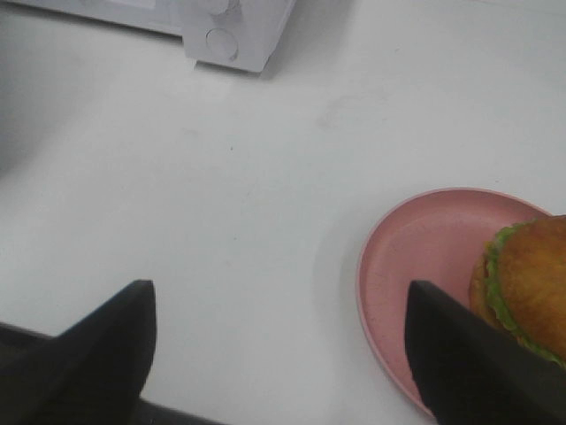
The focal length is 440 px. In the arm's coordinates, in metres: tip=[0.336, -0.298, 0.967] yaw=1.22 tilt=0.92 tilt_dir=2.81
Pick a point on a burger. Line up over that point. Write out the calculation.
Burger: at (526, 283)
Going straight down, the gripper lands at: (284, 408)
Offset right in the image ~ 0.146 m
Offset up in the image ~ 0.055 m
Image right, in the arm's axes = (cos(yaw), sin(yaw)) = (cos(1.22), sin(1.22)) = (0.344, 0.939)
Image up, in the arm's axes = (-sin(yaw), cos(yaw)) = (-0.939, 0.344)
Move = offset right * image right + offset up * image up = 0.146 * (0.344, 0.939) + 0.055 * (-0.939, 0.344) = (-0.001, 0.156) m
Goal = tip + move = (0.336, -0.298) + (-0.001, 0.156) = (0.335, -0.142) m
Length of the move = sqrt((-0.001)**2 + 0.156**2) = 0.156 m
Lined up to begin with (within 0.02 m)? 0.156 >= 0.02, so no
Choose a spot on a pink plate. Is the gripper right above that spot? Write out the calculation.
Pink plate: at (416, 266)
Going straight down, the gripper lands at: (284, 408)
Offset right in the image ~ 0.113 m
Offset up in the image ~ 0.105 m
Image right, in the arm's axes = (cos(yaw), sin(yaw)) = (cos(1.22), sin(1.22)) = (0.344, 0.939)
Image up, in the arm's axes = (-sin(yaw), cos(yaw)) = (-0.939, 0.344)
Move = offset right * image right + offset up * image up = 0.113 * (0.344, 0.939) + 0.105 * (-0.939, 0.344) = (-0.060, 0.142) m
Goal = tip + move = (0.336, -0.298) + (-0.060, 0.142) = (0.276, -0.156) m
Length of the move = sqrt((-0.060)**2 + 0.142**2) = 0.154 m
Lined up (within 0.02 m)? 0.154 >= 0.02, so no
